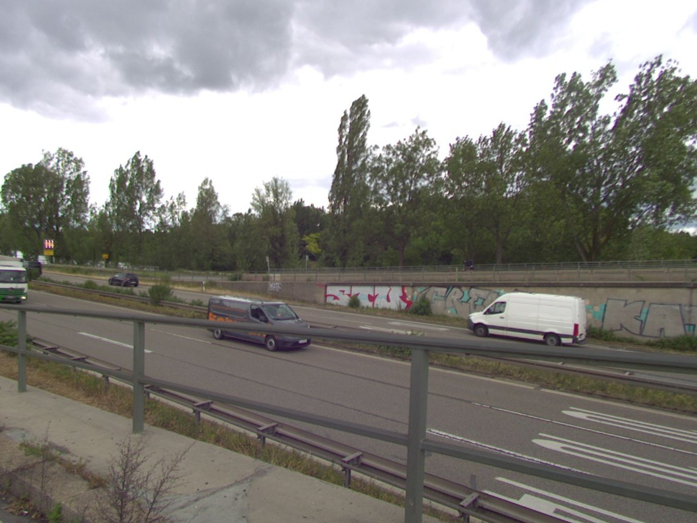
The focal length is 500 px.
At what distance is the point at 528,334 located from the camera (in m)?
27.7

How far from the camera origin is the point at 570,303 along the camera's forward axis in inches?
1054

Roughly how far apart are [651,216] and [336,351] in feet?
93.8

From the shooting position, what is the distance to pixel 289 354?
20.7m

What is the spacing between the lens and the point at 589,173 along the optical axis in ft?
139

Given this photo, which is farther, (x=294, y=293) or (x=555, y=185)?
(x=294, y=293)

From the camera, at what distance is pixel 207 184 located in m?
77.4

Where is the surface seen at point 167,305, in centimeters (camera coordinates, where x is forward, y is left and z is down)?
(3141, 1171, 279)

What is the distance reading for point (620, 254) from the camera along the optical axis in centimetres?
4522

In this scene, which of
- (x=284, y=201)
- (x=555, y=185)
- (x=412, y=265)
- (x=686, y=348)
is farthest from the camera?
(x=284, y=201)

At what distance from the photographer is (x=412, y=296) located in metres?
37.6

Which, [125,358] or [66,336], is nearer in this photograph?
[125,358]

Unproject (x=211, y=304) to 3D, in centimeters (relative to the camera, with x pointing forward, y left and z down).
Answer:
(2332, 653, 201)

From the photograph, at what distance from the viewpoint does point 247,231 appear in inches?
2673

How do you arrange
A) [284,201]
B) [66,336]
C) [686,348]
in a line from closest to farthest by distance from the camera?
[66,336] < [686,348] < [284,201]

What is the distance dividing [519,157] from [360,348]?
22.5 m

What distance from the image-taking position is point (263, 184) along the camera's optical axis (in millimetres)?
65125

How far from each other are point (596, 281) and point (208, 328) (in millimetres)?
26882

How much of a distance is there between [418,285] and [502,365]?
60.0ft

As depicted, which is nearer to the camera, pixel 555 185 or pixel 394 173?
pixel 555 185

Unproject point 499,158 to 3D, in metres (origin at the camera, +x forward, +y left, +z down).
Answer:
(46.68, -13.18, -8.83)

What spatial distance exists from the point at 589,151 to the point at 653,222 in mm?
9155

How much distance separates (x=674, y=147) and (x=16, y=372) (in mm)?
41777
